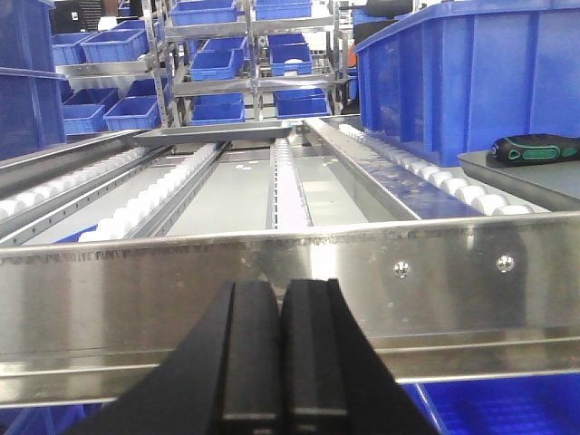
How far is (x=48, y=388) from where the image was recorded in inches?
10.02

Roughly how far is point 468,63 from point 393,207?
233 millimetres

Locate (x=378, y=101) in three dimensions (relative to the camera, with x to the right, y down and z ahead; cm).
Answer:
(16.6, -17.0, 76.6)

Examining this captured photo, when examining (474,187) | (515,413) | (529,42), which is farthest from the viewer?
(515,413)

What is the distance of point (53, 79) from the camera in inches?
39.39

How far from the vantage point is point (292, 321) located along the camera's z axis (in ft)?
0.308

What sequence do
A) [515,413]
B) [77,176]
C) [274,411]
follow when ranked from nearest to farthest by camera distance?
[274,411] → [77,176] → [515,413]

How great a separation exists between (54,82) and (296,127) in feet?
1.827

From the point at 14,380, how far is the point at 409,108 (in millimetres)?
511

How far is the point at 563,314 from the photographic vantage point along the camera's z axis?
0.258m

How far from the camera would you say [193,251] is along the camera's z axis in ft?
0.794

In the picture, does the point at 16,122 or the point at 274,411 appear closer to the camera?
the point at 274,411

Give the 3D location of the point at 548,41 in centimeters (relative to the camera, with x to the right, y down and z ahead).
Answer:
(27.6, -16.5, 46.3)

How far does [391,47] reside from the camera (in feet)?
2.044

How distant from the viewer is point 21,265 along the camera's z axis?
0.790 ft

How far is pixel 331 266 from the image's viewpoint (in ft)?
0.807

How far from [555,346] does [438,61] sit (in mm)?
315

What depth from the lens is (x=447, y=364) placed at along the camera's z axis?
26.7 centimetres

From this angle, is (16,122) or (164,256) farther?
(16,122)

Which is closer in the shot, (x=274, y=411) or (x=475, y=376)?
(x=274, y=411)

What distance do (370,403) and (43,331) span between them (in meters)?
0.236

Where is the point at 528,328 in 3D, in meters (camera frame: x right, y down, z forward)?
(0.143, 0.074, 0.261)
